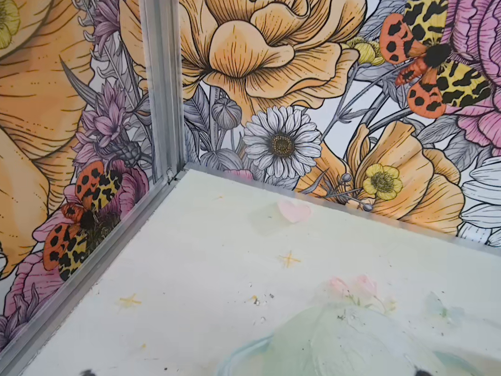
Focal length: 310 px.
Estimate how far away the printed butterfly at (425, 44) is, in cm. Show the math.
True size ≈ 13.2 cm
Edges: (407, 1), (451, 105)
Size in the image = √((451 − 407)² + (105 − 1)²) = 113 px
Depth = focal length × true size ÷ size in the image = 310 × 13.2 ÷ 113 = 36.2 cm
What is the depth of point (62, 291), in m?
0.39
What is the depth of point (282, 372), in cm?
30.5
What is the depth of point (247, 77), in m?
0.47
